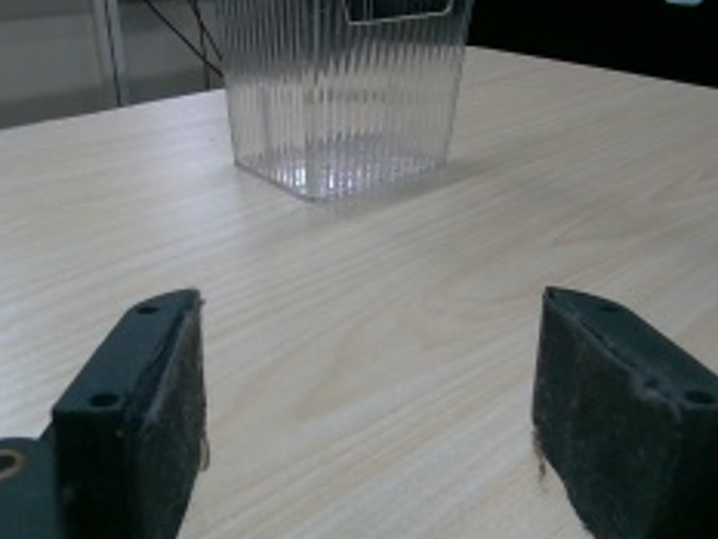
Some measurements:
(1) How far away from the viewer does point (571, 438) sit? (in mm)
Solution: About 91 mm.
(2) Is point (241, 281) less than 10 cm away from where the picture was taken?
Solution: Nope
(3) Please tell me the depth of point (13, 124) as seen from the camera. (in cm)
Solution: Depth: 145.7 cm.
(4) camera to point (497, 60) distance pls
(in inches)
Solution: It's about 25.8 in away.
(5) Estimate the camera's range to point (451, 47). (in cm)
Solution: Around 34.4 cm.
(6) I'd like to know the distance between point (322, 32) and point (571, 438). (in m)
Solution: My estimate is 0.241 m.
